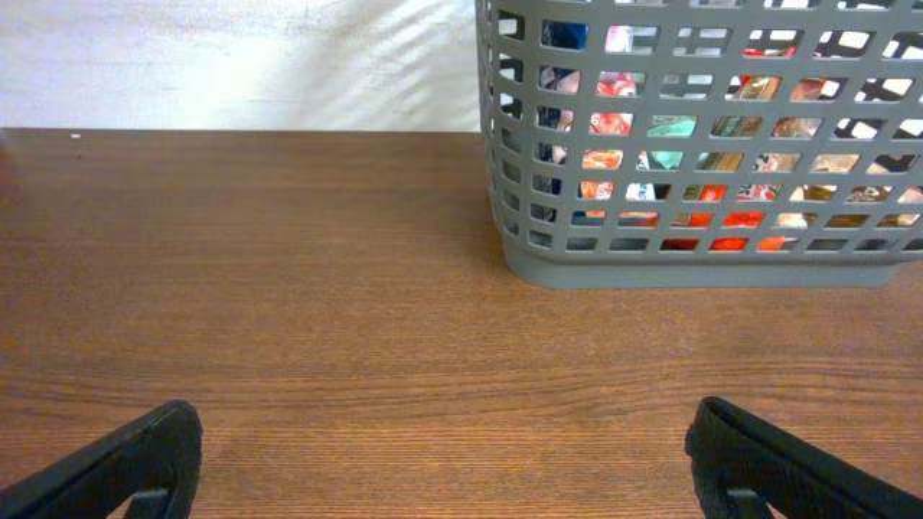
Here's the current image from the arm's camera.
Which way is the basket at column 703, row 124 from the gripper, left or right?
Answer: right
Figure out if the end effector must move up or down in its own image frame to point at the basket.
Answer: up
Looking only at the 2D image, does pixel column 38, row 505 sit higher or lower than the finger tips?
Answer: lower
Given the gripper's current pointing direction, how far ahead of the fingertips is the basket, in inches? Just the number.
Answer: 8
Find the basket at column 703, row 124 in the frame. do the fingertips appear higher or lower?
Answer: lower
